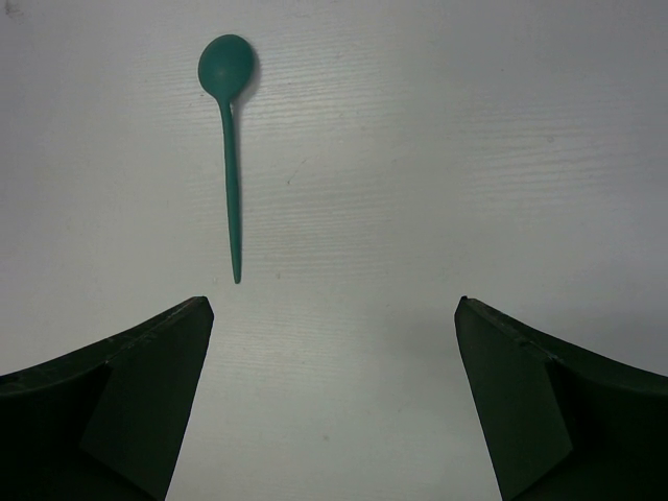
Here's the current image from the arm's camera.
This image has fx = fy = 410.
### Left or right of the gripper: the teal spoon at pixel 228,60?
Left

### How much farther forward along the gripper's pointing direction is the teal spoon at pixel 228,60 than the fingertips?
Approximately 19.6 cm

